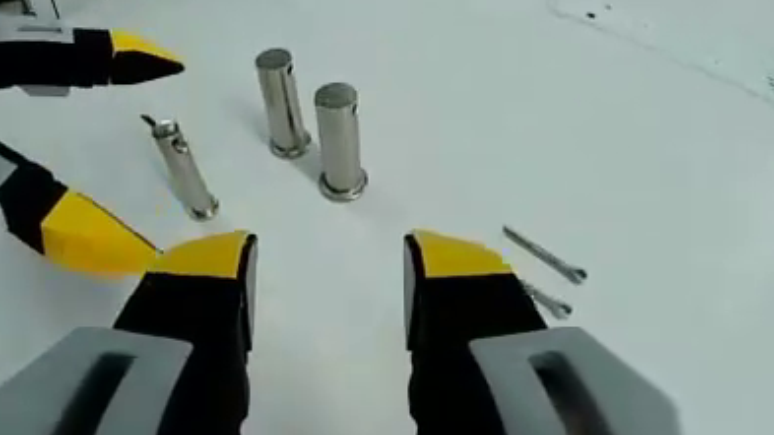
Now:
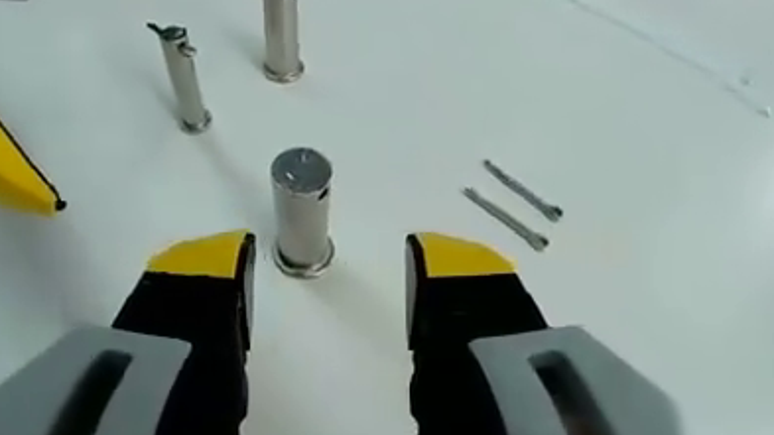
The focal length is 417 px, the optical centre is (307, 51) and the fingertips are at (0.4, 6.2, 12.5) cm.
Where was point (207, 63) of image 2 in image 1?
[211, 140]
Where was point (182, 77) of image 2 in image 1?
[182, 172]
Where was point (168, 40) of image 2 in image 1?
[162, 137]
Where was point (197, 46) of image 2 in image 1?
[190, 139]
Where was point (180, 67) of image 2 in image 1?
[178, 163]
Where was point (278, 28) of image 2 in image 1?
[277, 107]
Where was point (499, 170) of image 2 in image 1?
[518, 236]
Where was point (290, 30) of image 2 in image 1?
[290, 107]
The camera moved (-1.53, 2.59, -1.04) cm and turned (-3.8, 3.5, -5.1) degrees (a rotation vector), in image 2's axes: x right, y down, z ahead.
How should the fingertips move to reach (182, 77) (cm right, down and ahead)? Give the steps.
Same point in image 1: (182, 172)
Lens distortion: too large to triangulate
Estimated depth ≈ 20.2 cm
Right of the camera ≈ -6.3 cm
Down from the camera ≈ 1.3 cm
Offset = (right, down, depth) - fingertips = (-6.3, 1.3, 20.2) - (0.4, 6.2, 12.5) = (-6.7, -4.9, 7.7) cm
Between the fingers? no
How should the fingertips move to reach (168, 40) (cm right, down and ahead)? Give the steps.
Same point in image 1: (162, 137)
Lens distortion: too large to triangulate
Estimated depth ≈ 18.8 cm
Right of the camera ≈ -6.5 cm
Down from the camera ≈ -0.5 cm
Offset = (right, down, depth) - fingertips = (-6.5, -0.5, 18.8) - (0.4, 6.2, 12.5) = (-6.9, -6.7, 6.3) cm
Between the fingers? no
